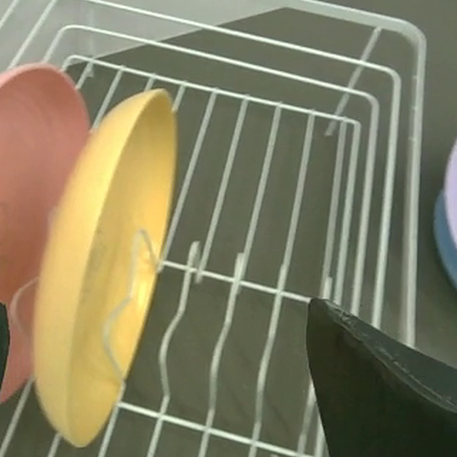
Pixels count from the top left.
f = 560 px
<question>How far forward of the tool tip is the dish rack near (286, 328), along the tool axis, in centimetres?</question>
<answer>around 13.9 centimetres</answer>
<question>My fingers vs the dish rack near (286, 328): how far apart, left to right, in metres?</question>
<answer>right 0.099 metres</answer>
